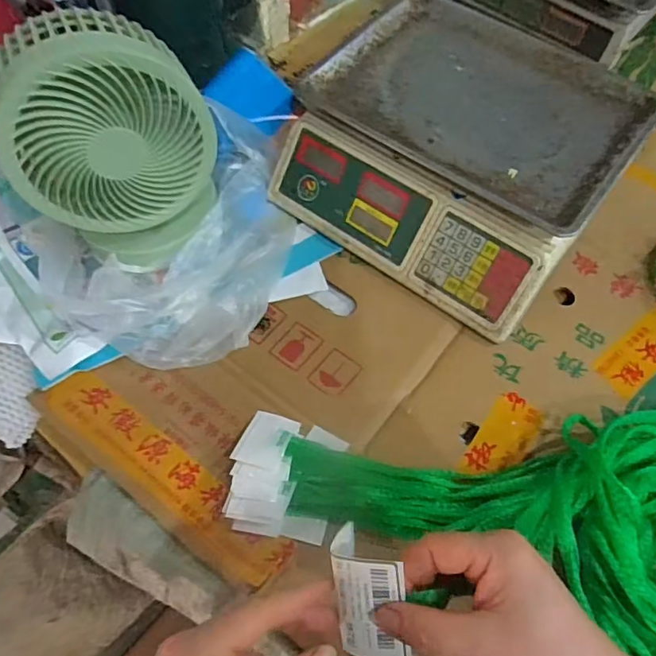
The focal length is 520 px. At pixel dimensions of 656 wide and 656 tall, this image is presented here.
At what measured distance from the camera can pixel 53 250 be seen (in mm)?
565

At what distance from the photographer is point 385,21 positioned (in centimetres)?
62.5

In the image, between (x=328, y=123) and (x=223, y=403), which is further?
(x=328, y=123)

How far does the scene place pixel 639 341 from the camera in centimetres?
52.7

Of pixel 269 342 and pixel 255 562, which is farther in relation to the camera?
pixel 269 342

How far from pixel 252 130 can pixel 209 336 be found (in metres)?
0.277

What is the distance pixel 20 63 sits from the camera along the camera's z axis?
424 mm

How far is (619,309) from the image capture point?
0.548 m

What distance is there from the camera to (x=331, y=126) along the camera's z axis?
57.4 cm

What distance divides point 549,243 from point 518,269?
0.124 ft

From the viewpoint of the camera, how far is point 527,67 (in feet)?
1.917

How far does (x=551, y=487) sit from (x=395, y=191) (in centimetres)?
33.4

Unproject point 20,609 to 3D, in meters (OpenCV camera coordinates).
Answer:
(-0.423, 0.390, 0.735)

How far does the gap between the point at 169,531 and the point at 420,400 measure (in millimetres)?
259

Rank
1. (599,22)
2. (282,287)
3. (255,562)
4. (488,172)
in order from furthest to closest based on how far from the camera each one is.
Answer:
(599,22), (282,287), (488,172), (255,562)

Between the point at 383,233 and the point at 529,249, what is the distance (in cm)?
15.7

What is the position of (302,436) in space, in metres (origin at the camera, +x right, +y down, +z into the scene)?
(-0.023, 0.103, 0.490)

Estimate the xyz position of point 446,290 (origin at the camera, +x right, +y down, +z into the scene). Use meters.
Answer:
(0.127, -0.039, 0.543)

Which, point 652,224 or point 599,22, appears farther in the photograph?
point 599,22

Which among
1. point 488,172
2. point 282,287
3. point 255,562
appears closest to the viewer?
point 255,562

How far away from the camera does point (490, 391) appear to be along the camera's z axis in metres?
0.511

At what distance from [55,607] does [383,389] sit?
64.2 cm

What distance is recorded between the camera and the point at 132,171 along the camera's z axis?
493mm
